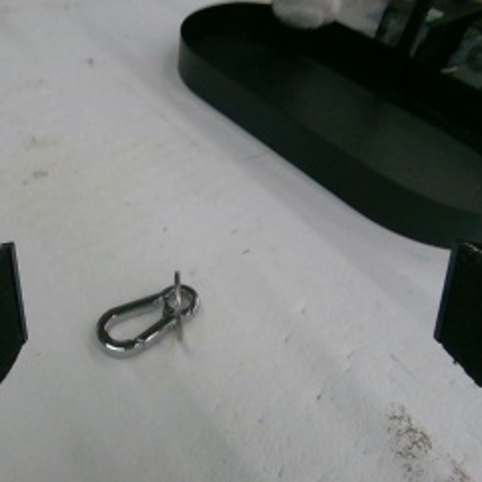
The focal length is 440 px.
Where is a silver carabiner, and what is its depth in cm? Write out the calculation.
Pixel: (177, 298)
Edge pixels: (104, 346), (198, 295)
Span in the image = √((198 − 104)² + (346 − 295)²) = 107 px
Real span ≈ 4.7 cm
Distance from the camera = focal length × real span ÷ span in the image = 440 × 4.7 ÷ 107 = 19.3 cm
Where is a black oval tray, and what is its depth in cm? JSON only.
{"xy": [450, 169], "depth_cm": 29.8}
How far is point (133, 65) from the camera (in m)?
0.356
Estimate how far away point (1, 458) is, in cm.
15.4
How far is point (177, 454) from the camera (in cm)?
16.0
